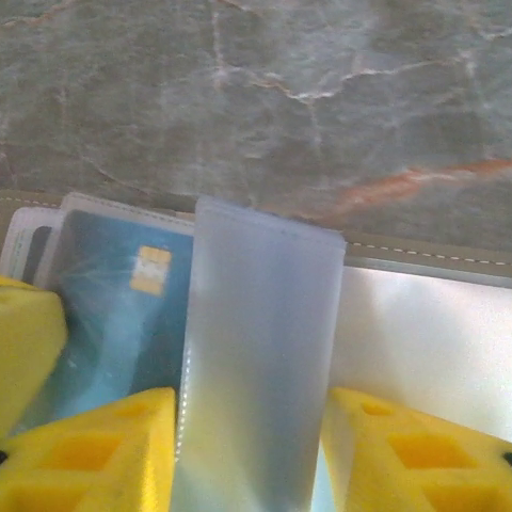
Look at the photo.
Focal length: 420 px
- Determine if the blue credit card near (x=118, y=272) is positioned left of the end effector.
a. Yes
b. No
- a. Yes
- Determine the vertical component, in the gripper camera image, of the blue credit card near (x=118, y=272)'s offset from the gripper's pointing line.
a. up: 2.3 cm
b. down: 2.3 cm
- a. up: 2.3 cm
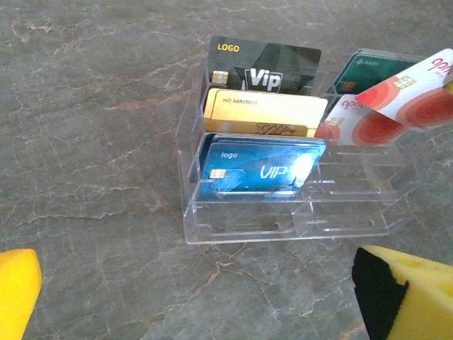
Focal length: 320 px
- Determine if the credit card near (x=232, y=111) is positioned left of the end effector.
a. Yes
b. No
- b. No
